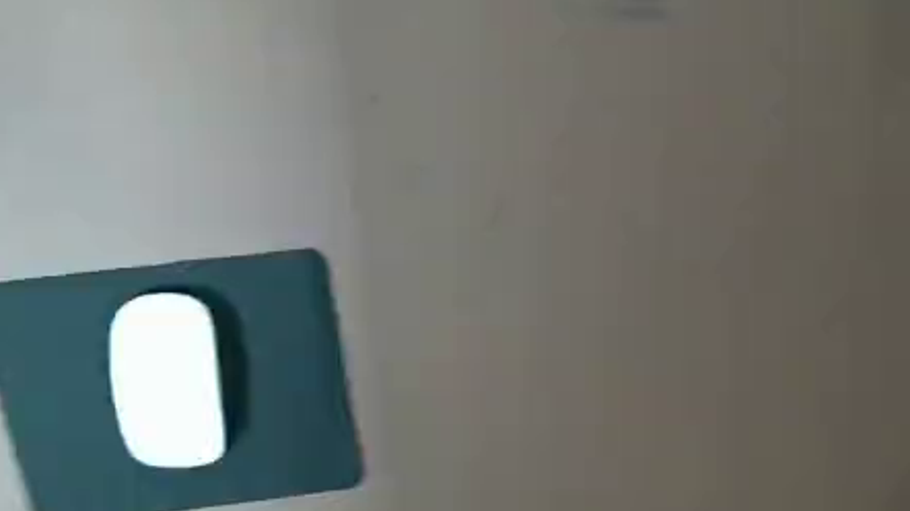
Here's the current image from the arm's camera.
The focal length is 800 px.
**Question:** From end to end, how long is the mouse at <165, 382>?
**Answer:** 11 centimetres

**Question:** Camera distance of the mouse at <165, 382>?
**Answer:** 48 centimetres

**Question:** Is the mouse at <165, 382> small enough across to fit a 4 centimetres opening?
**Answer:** Nope

